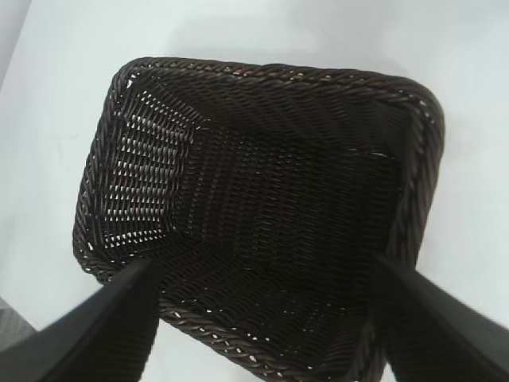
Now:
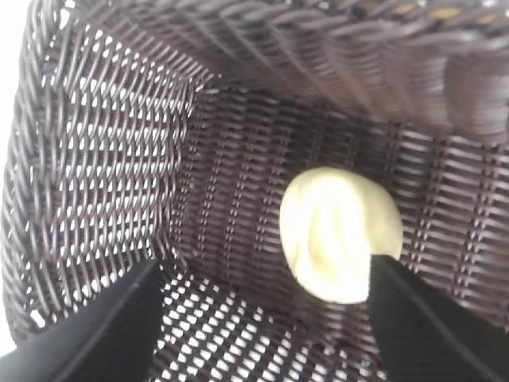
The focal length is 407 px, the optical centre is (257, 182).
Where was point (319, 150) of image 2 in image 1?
[261, 160]
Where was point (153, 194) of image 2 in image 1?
[165, 188]
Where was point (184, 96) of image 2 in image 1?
[188, 131]
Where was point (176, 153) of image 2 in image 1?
[181, 164]
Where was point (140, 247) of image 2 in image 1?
[153, 220]
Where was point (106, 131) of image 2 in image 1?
[142, 145]
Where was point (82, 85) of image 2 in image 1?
[133, 118]
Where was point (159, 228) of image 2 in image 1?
[166, 212]
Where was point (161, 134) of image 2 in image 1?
[173, 152]
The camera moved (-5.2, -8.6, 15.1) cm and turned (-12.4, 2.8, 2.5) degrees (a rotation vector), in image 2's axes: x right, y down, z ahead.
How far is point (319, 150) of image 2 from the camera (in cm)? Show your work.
Same point in image 1: (261, 160)
Lens distortion: small
With the camera's turn undone = (261, 160) rotated by (12.4, -2.8, -2.5) degrees = (238, 69)
Parallax in x = 238 - 319 = -81 px
Pixels from centre = 238 - 257 = -19 px
Depth = (focal length * move right - pixels from centre * move ahead) / parallax = (407 * (-5.2) - (-19) * 15.1) / (-81) = (-2116.4 - (-286.9)) / (-81) = -1829.5 / (-81) = 22.6 cm
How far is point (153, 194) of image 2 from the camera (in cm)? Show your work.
Same point in image 1: (165, 188)
Lens distortion: small
With the camera's turn undone = (165, 188) rotated by (12.4, -2.8, -2.5) degrees = (140, 103)
Parallax in y = 103 - 194 = -91 px
Pixels from centre = 103 - 182 = -79 px
Depth = (focal length * move down - pixels from centre * move ahead) / parallax = (407 * (-8.6) - (-79) * 15.1) / (-91) = (-3500.2 - (-1192.9)) / (-91) = -2307.3 / (-91) = 25.4 cm
